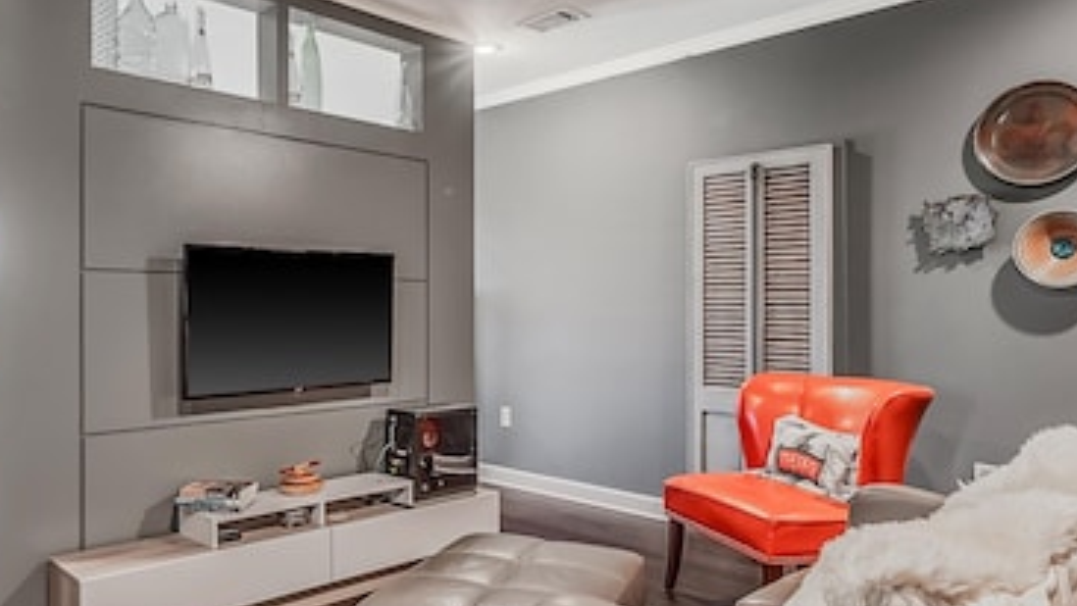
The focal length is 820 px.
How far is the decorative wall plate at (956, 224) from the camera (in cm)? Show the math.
Edges: (918, 224), (996, 224)
Actual span ≈ 33.1 cm
Span in pixels = 996 − 918 = 78 px
Depth = focal length × actual span ÷ span in pixels = 820 × 33.1 ÷ 78 = 348.0 cm
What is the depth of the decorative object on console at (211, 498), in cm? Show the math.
Edges: (175, 496), (257, 496)
Actual span ≈ 31.0 cm
Span in pixels = 257 − 175 = 82 px
Depth = focal length × actual span ÷ span in pixels = 820 × 31.0 ÷ 82 = 310.0 cm
